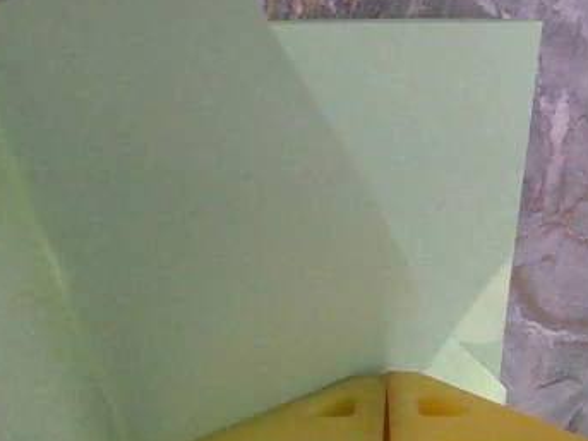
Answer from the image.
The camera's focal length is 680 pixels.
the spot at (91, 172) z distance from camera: 0.063 m.
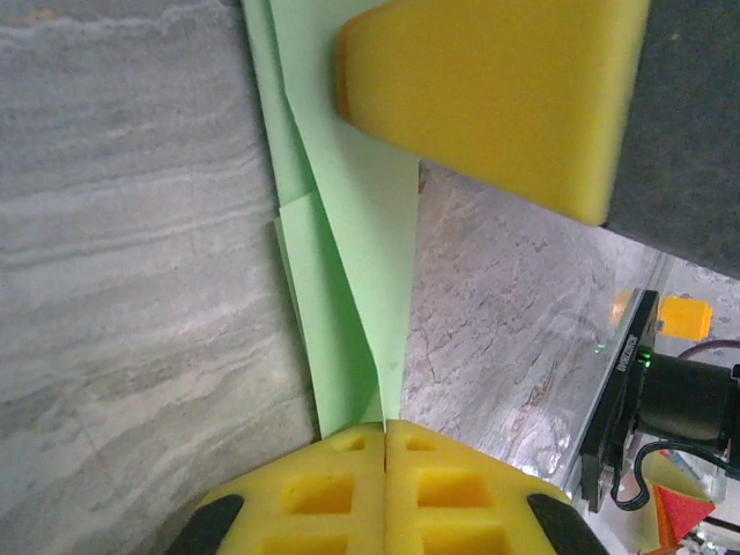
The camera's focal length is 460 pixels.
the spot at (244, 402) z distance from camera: 0.072 m.
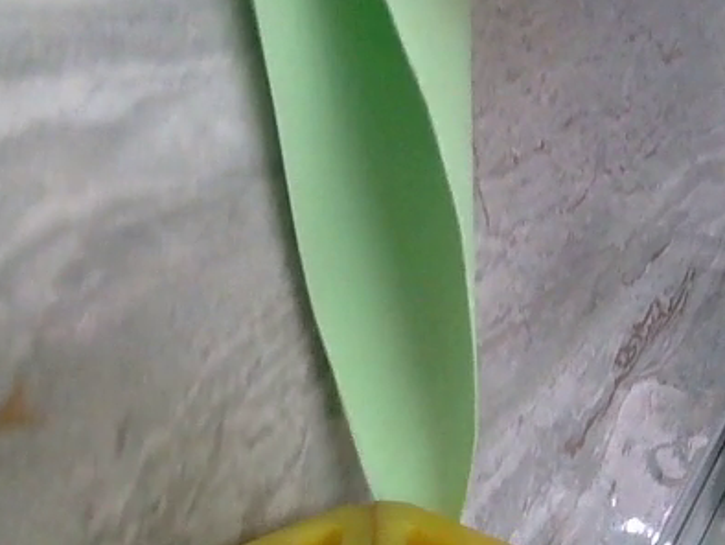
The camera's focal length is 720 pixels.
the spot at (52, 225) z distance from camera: 0.062 m.
